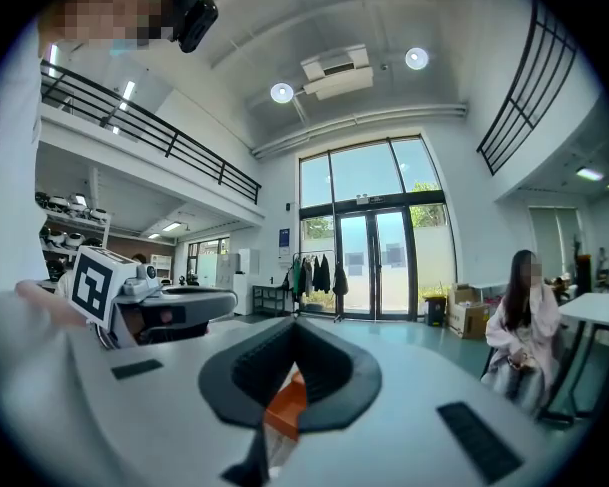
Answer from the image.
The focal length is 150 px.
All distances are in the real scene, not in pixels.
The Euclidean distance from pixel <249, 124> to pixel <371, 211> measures 4.28 metres.
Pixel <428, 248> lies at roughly 2.67 metres from the camera.
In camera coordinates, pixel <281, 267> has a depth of 3.62 metres.
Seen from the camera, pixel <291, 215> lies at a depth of 3.74 metres.
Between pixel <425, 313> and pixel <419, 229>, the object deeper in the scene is pixel <419, 229>.
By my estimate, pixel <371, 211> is 3.27 metres from the camera.
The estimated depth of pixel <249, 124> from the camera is 3.71 metres.
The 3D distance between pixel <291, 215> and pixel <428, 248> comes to 3.21 metres.
